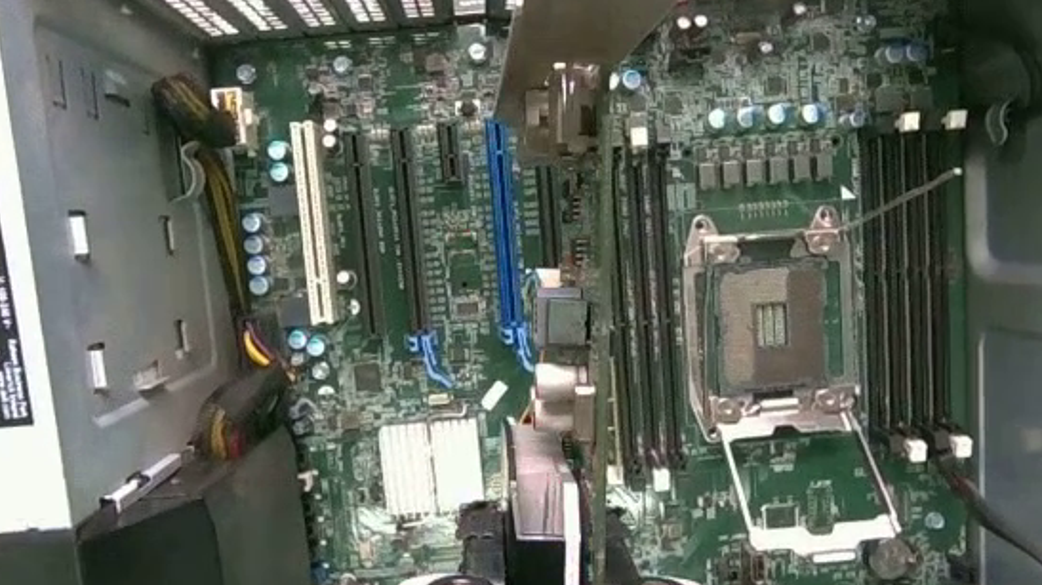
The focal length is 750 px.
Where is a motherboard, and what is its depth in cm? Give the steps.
Pixel: (778, 122)
Opposite edges: (251, 299), (963, 272)
Apparent span = √((963 - 251)² + (299 - 272)²) = 713 px
True span ≈ 32.0 cm
Distance from the camera = focal length · true span / apparent span = 750 · 32.0 / 713 = 33.7 cm
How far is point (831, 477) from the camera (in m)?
0.35
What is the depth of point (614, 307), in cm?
33.2
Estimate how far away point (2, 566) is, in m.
0.20
